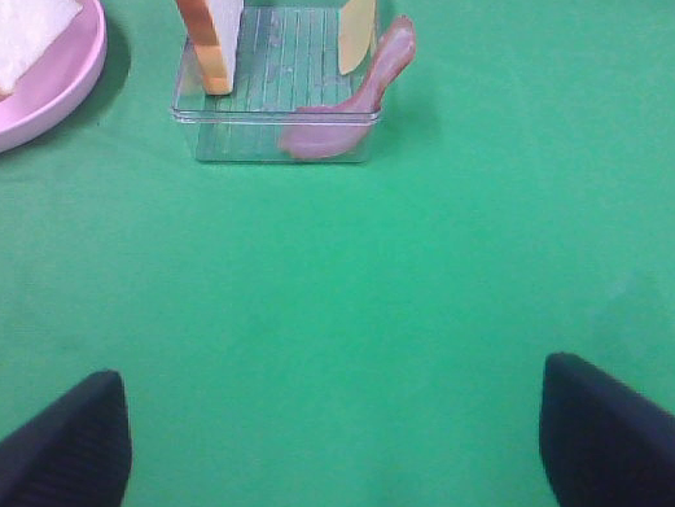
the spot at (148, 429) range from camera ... 0.328 metres.
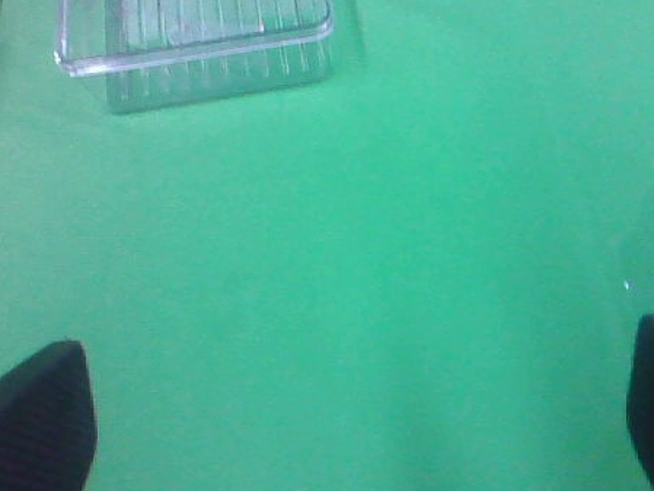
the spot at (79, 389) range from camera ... 0.119 metres.
